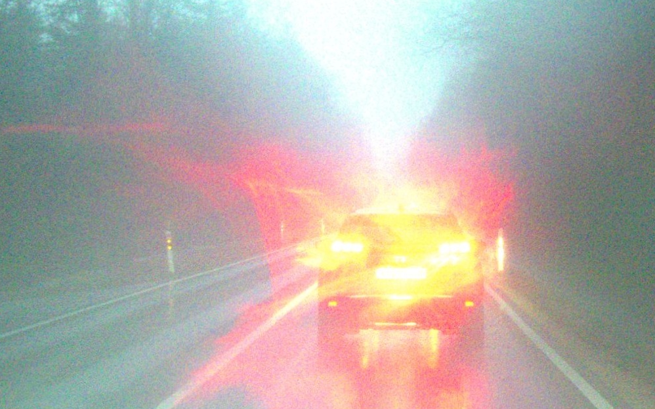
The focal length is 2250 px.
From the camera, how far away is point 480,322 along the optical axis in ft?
73.5

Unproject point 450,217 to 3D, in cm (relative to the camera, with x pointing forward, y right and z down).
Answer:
(2238, 122, 13)

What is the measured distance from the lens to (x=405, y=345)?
2250 centimetres

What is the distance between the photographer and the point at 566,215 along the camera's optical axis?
22.3 m

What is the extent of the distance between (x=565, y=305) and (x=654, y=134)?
53.1m

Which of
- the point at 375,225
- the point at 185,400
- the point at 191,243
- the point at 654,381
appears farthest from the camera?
the point at 191,243

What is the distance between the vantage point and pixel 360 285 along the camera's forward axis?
73.6ft

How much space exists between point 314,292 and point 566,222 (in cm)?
261

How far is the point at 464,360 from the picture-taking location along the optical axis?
22.5 m

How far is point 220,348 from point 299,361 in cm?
80

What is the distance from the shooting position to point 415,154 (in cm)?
2244

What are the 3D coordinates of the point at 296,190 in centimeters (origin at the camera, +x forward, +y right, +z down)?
(2240, -31, -14)

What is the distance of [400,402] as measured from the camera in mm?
22379

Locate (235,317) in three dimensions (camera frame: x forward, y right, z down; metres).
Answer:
(22.49, -0.91, 1.12)

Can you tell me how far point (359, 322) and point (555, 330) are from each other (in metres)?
1.96

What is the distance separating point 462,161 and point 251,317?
2615 millimetres

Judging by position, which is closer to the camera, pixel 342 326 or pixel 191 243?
pixel 342 326

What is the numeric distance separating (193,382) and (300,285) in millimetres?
4385

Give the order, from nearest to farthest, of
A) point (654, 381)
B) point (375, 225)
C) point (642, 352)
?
point (654, 381) → point (375, 225) → point (642, 352)

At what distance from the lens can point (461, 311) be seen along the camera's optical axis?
2242 centimetres

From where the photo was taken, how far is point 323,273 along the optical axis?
22446mm

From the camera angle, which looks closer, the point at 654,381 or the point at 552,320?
the point at 654,381
